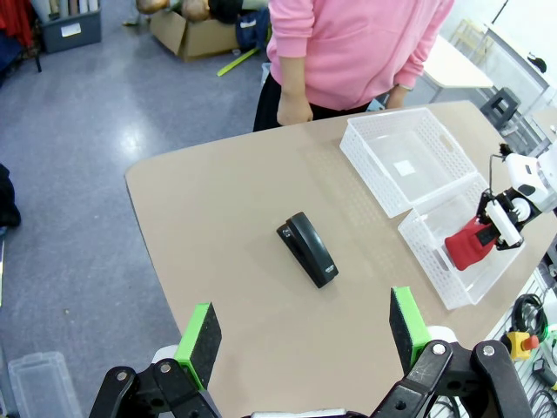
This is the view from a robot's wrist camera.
Which of pixel x=81, y=130 and the stapler located at x=308, y=249 is at the greater distance from the camera?
pixel x=81, y=130
Work out how far pixel x=263, y=356 is from the camera's viewpoint. (Unit: cm) Digits only.
41.4
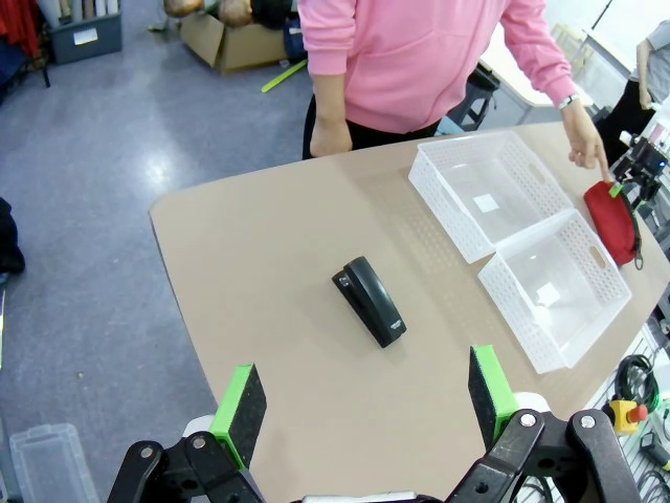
Which of the pouch located at x=612, y=220 and the stapler located at x=370, y=302 is at the greater distance from the camera?
pouch
Work out how far pixel x=335, y=253 is from the camera's viewpoint. (Unit: cm) Digits only.
54.5
